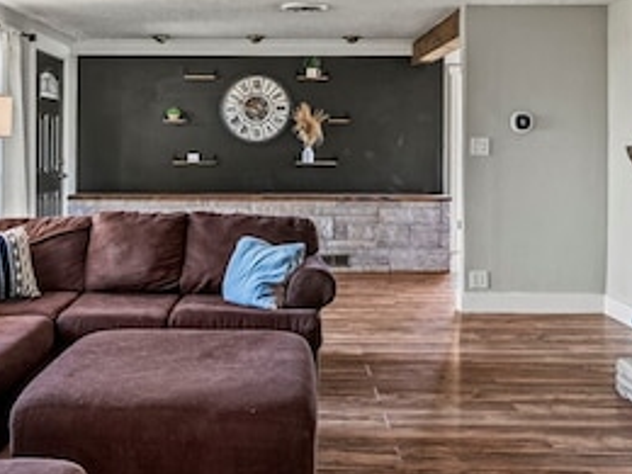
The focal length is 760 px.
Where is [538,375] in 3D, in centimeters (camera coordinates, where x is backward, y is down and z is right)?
(-421, 72, 117)

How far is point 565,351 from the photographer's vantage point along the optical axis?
4.68m

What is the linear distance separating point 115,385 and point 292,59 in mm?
5609

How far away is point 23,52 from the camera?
576cm

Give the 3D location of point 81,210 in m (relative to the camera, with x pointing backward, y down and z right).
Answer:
(-7.48, -0.28, -2.34)

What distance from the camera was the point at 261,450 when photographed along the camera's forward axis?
2.41 metres

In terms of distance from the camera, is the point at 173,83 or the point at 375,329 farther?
the point at 173,83

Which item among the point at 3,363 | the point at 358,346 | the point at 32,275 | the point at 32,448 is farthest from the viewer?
the point at 358,346

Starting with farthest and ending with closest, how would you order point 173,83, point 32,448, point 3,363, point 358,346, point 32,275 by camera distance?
point 173,83 → point 358,346 → point 32,275 → point 3,363 → point 32,448

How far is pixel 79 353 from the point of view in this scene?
284 cm

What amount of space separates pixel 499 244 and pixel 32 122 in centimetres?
380

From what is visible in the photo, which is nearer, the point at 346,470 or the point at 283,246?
the point at 346,470

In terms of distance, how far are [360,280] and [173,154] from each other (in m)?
2.31

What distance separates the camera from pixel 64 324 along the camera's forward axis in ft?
11.7

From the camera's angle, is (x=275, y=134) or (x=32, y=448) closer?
(x=32, y=448)

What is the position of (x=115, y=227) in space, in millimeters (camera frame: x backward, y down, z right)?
(-4239, -61, -1130)

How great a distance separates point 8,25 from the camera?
18.1 ft

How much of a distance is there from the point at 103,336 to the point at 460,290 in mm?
3311

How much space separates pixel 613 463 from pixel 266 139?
17.2ft

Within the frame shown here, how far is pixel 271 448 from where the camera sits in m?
2.41

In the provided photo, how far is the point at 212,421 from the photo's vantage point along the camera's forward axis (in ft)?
7.86

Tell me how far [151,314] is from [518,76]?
3.33 meters

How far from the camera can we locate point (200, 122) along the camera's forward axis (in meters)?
7.68
